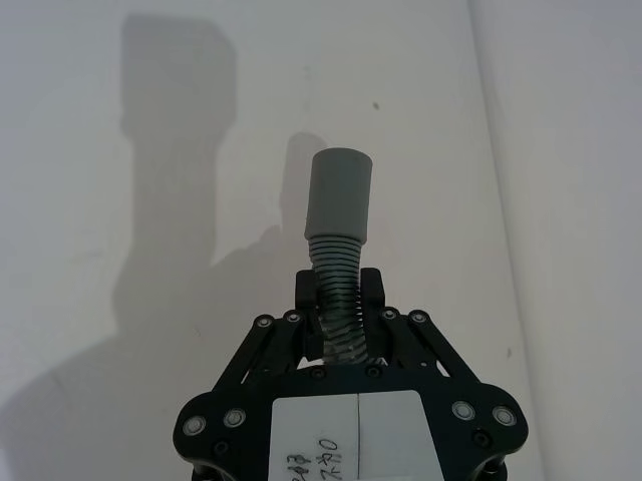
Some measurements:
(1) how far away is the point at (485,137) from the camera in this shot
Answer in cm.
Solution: 29.6 centimeters
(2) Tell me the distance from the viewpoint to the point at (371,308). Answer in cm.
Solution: 15.4 centimeters
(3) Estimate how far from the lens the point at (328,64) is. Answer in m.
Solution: 0.227 meters
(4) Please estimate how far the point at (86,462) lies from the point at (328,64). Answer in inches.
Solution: 9.0 inches
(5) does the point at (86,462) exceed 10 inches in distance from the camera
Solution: No
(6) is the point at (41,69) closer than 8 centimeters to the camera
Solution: No
